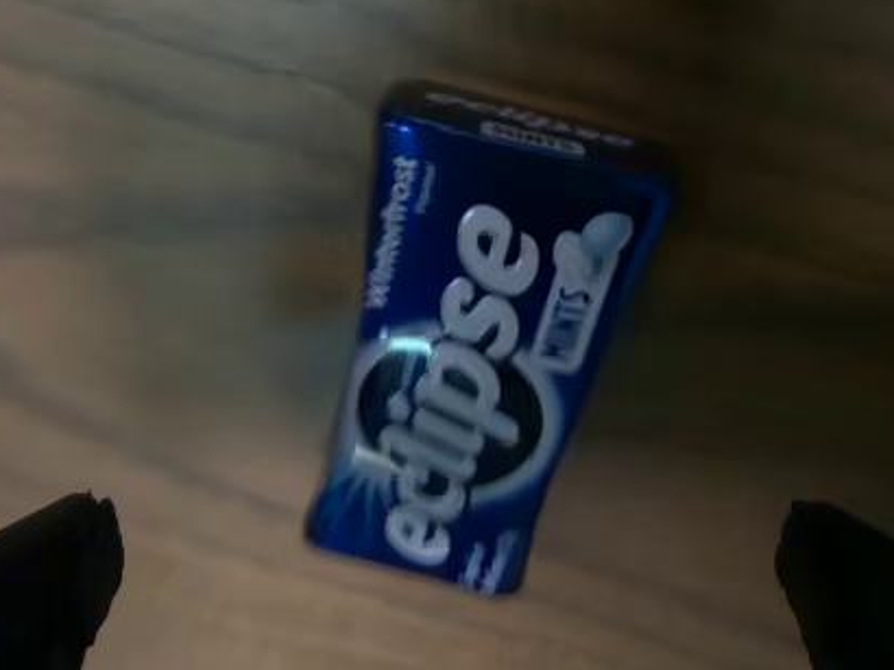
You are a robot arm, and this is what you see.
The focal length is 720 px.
**Question:** You're looking through the wrist camera. How would you move to aim straight at the blue mint pack at (500, 330)? (Unit: cm) Count right and down as positive.
**Answer:** (0.5, -2.6)

**Question:** What distance is the blue mint pack at (500, 330) from the camera at? (Unit: cm)
**Answer:** 9.1

